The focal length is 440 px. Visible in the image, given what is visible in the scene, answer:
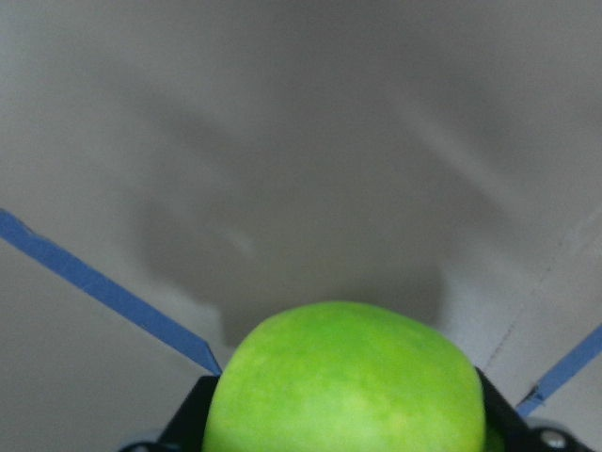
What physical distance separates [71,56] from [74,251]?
64 mm

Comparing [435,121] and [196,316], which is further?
[196,316]

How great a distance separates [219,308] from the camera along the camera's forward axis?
16.0 centimetres

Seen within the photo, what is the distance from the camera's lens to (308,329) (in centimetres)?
13.1

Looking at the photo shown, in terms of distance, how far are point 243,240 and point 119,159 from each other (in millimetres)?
48

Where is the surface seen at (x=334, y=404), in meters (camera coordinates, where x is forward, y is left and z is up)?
(0.117, -0.008, -0.048)

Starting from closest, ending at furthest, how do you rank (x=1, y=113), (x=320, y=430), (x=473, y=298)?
(x=320, y=430), (x=1, y=113), (x=473, y=298)

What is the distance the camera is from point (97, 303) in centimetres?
15.9

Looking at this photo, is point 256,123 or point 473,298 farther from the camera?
point 473,298

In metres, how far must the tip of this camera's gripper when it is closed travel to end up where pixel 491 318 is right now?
0.06

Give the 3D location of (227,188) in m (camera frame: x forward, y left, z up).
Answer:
(0.146, 0.025, 0.012)

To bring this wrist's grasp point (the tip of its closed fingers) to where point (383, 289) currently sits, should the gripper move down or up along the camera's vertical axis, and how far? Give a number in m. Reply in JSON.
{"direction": "up", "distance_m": 0.035}

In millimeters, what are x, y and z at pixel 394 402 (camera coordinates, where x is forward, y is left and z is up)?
(115, -24, -47)

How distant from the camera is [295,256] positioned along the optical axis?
154 millimetres

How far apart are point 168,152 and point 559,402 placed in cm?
17.7

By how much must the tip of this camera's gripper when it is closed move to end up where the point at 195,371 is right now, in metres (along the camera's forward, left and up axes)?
(0.009, 0.053, 0.002)

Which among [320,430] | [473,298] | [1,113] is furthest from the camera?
[473,298]

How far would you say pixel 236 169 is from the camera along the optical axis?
144mm

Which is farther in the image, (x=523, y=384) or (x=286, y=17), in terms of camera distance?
(x=523, y=384)

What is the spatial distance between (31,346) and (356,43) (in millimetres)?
159

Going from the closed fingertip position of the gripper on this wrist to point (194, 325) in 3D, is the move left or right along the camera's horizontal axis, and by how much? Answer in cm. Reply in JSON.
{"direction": "left", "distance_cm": 5.2}

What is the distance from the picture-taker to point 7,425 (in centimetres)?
17.7

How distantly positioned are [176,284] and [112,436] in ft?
0.25

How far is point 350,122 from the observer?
140mm

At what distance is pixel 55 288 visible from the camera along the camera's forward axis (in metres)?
0.16

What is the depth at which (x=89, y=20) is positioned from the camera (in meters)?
0.13

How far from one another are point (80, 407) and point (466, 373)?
0.15 metres
